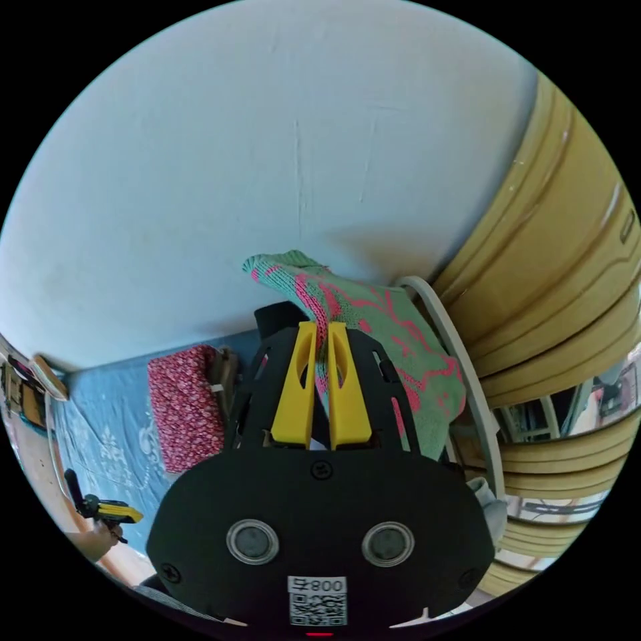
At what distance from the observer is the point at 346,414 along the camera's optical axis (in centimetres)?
6.7

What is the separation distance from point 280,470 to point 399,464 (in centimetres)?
3.6

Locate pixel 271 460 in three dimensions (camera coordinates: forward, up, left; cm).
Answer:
(4.6, -4.0, 1.6)

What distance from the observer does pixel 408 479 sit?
41 millimetres

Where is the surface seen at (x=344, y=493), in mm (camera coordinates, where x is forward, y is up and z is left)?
(39, -46, -6)

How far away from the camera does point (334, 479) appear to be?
4.3cm

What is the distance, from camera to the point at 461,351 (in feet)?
1.247

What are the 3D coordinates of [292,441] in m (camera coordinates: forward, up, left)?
(0.059, -0.041, 0.011)

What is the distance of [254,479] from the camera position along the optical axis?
0.134ft

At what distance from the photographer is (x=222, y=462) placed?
43 millimetres

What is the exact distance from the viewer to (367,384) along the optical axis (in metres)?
0.078

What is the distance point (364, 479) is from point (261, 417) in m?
0.043

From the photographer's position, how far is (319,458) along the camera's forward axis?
0.156 feet

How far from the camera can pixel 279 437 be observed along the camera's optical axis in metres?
0.059
